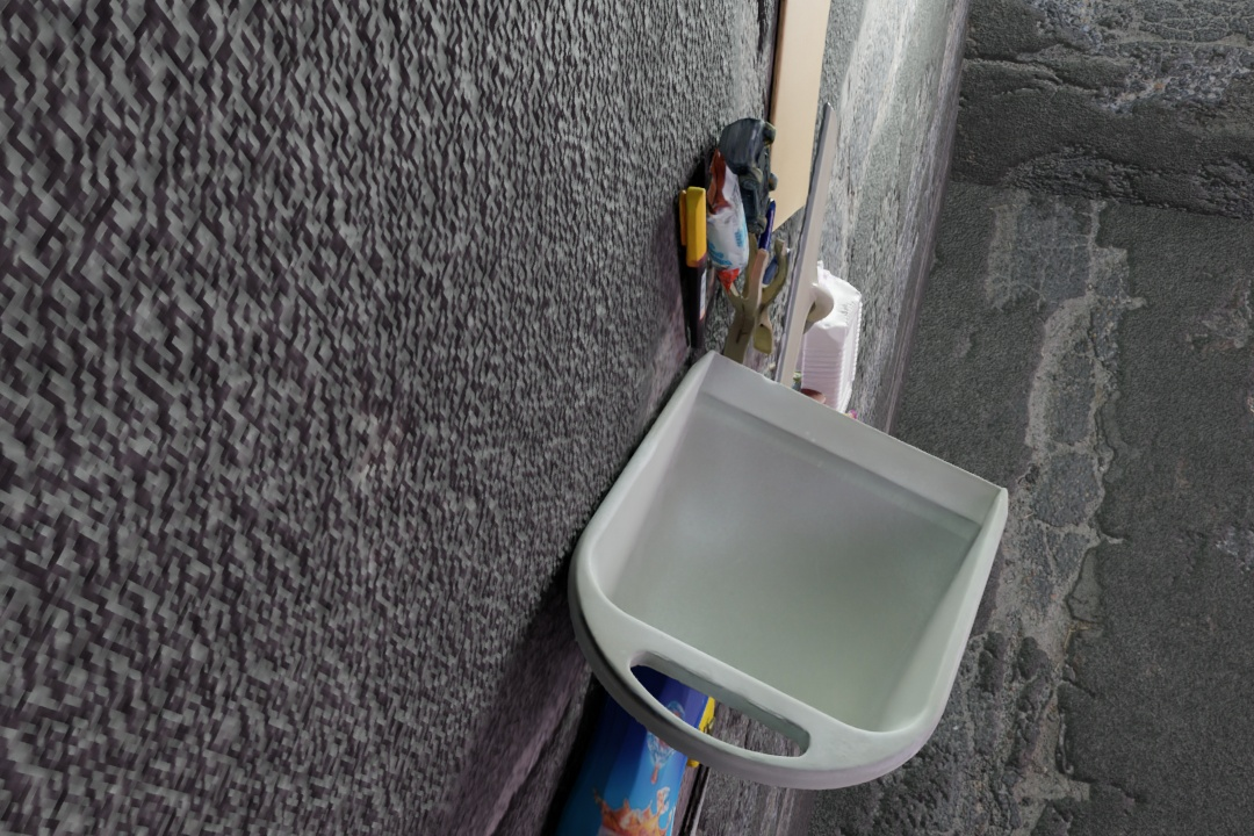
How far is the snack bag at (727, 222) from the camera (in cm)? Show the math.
Edges: (727, 165), (727, 293)
Actual size parallel to the image plane ≈ 8.1 cm
Size in pixels = 293 − 165 = 128 px
Focal length ≈ 1070 px
Distance from the camera = focal length × actual size ÷ size in pixels = 1070 × 8.1 ÷ 128 = 67.7 cm
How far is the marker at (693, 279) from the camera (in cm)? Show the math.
Edges: (691, 186), (696, 351)
Actual size parallel to the image plane ≈ 10.1 cm
Size in pixels = √((696 − 691)² + (351 − 186)²) = 165 px
Distance from the camera = focal length × actual size ÷ size in pixels = 1070 × 10.1 ÷ 165 = 65.5 cm
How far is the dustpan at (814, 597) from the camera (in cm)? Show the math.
Edges: (596, 509), (956, 678)
Actual size parallel to the image plane ≈ 21.7 cm
Size in pixels = √((956 − 596)² + (678 − 509)²) = 398 px
Distance from the camera = focal length × actual size ÷ size in pixels = 1070 × 21.7 ÷ 398 = 58.3 cm
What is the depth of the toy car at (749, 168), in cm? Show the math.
Edges: (749, 117), (753, 234)
Actual size parallel to the image plane ≈ 7.6 cm
Size in pixels = √((753 − 749)² + (234 − 117)²) = 117 px
Distance from the camera = focal length × actual size ÷ size in pixels = 1070 × 7.6 ÷ 117 = 69.5 cm
